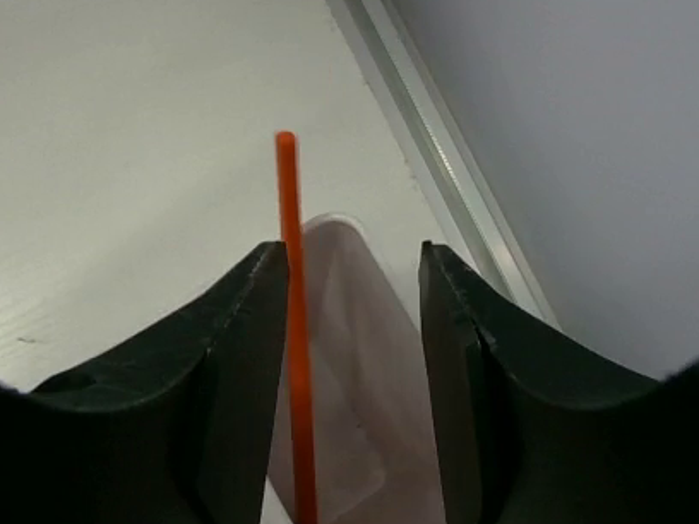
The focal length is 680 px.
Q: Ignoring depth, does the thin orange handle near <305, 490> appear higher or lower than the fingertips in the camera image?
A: lower
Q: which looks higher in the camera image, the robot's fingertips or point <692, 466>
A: the robot's fingertips
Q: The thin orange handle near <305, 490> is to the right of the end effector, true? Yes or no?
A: no
